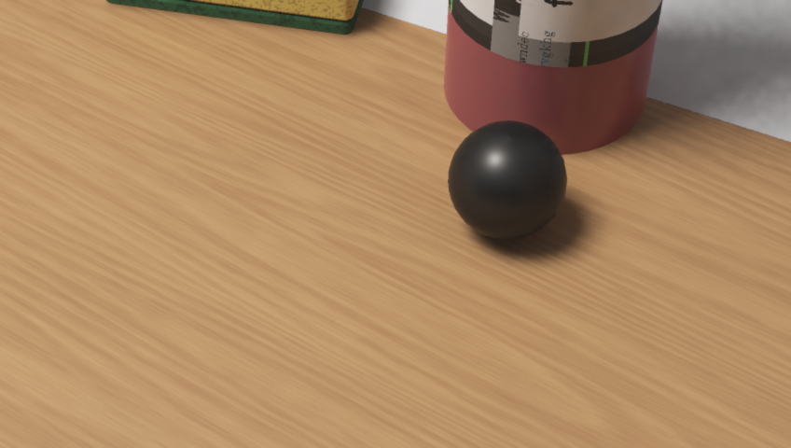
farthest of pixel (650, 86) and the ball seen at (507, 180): Pixel (650, 86)
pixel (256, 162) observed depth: 22.6 in
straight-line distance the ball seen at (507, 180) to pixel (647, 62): 3.5 in
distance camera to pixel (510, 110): 22.5 in
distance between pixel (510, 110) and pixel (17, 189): 6.9 in
